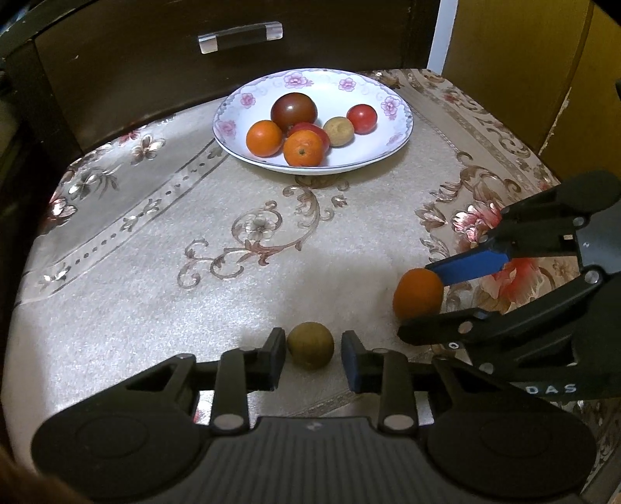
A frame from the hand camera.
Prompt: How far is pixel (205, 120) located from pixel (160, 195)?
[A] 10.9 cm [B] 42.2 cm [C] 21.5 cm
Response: A

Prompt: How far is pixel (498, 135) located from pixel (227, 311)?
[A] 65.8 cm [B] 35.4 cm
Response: B

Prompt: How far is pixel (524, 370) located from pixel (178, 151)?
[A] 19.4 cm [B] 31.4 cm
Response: B

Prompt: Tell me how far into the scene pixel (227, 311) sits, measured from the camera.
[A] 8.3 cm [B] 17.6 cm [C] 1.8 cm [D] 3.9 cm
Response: B

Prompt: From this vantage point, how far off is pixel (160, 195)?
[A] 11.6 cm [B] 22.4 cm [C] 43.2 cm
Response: B

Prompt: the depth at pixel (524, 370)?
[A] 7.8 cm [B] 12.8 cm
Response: A

